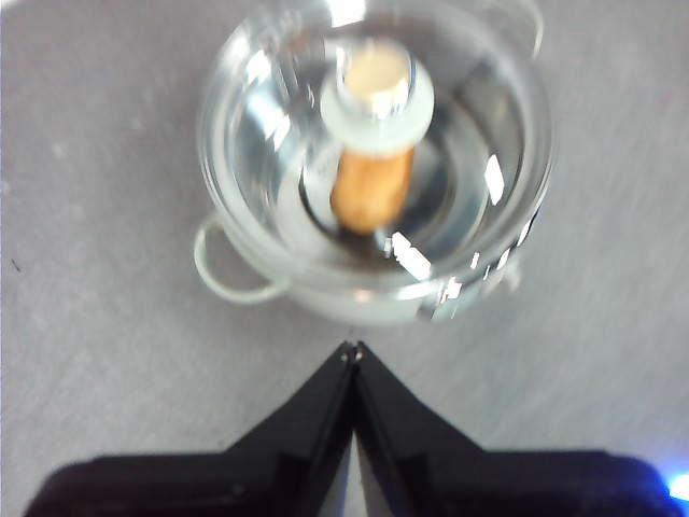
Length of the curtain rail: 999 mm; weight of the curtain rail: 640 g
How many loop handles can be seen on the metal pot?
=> There are two loop handles on the pot.
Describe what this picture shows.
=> A view from above shows a dark gripper near a shiny metal vessel on a grey surface, with an orange and whitish object in the middle of the vessel.
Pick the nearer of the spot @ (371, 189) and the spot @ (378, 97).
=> spot @ (378, 97)
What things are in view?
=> A shiny metal pot, an orange and whitish object, a dark gripper, a grey surface and a bright blue light are in view.
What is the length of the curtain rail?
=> 999 mm
